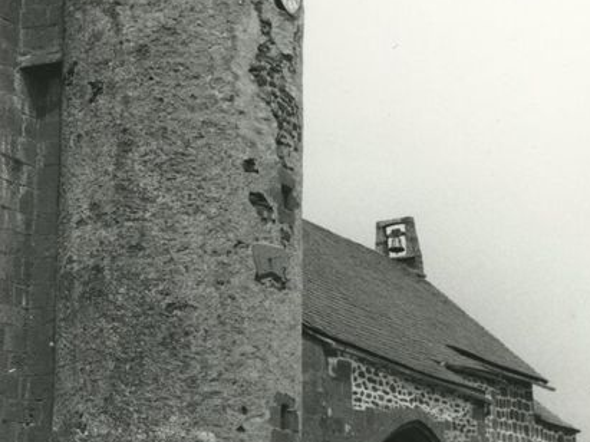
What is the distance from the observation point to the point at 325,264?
873 inches

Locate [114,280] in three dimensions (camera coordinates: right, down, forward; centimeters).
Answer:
(-185, 61, 1303)

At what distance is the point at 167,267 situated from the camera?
1294 cm

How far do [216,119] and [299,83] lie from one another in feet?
5.46

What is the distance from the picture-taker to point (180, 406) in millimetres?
12594

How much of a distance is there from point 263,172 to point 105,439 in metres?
3.27

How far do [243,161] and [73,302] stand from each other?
90.5 inches

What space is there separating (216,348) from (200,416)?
2.32 feet

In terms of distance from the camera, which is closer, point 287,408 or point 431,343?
point 287,408

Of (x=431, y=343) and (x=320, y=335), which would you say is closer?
(x=320, y=335)

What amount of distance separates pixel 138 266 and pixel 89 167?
1263 millimetres

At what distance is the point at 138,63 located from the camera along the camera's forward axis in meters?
13.5

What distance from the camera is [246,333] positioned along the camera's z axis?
42.5ft

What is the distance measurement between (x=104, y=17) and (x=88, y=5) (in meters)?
0.28

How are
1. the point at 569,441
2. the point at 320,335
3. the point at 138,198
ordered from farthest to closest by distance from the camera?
1. the point at 569,441
2. the point at 320,335
3. the point at 138,198

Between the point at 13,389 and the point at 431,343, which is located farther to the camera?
the point at 431,343

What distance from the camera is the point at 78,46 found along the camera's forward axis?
13.8 m

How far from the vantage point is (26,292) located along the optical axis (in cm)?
1368

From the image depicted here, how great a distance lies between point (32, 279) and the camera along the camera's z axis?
13738mm

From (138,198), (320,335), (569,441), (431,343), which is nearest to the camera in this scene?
(138,198)

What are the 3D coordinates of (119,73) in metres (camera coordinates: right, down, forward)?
(-1.86, -1.56, 13.54)

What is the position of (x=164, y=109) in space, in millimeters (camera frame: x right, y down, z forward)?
(-1362, -1159, 13333)

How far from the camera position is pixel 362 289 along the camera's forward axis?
73.8ft
